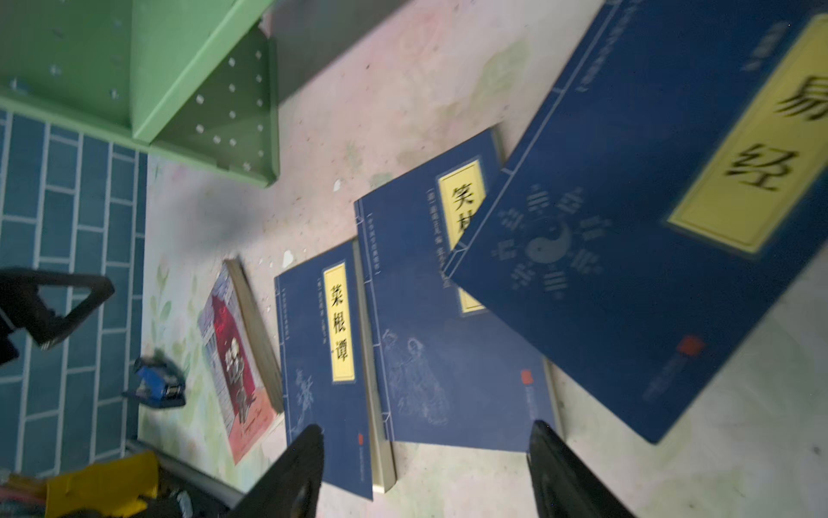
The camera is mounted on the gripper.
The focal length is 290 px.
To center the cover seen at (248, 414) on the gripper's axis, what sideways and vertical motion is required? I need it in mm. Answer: 192 to the left and 196 down
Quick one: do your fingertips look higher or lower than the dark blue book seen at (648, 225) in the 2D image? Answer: lower
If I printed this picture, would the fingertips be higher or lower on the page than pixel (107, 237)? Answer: lower
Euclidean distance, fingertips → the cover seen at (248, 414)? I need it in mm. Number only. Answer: 321
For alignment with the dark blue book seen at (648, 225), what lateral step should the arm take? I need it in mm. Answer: 107 to the right
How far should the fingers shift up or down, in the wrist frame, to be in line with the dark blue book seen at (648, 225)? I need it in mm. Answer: 44 up
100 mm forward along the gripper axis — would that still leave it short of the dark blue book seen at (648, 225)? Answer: no
